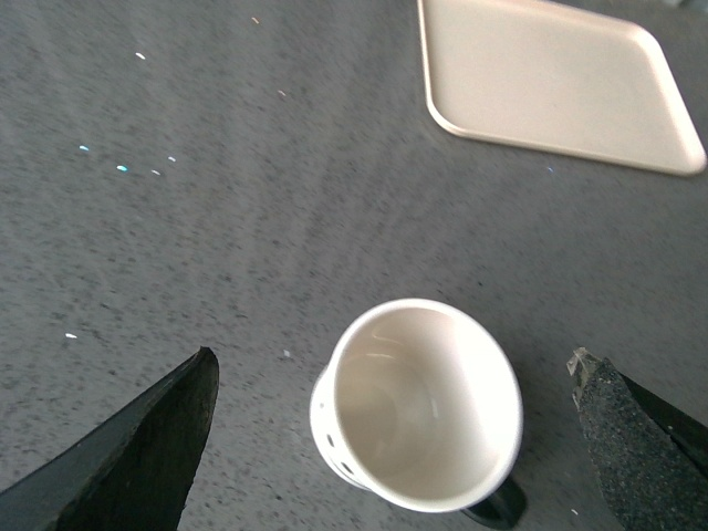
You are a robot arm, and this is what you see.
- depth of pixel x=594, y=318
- 34.4 centimetres.
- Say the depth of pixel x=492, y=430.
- 21.7 centimetres.
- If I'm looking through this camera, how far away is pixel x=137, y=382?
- 25.0 centimetres.
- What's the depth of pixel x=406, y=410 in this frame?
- 27.5 centimetres.
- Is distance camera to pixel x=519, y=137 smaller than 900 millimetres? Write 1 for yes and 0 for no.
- 1
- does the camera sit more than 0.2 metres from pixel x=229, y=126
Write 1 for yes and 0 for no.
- 1
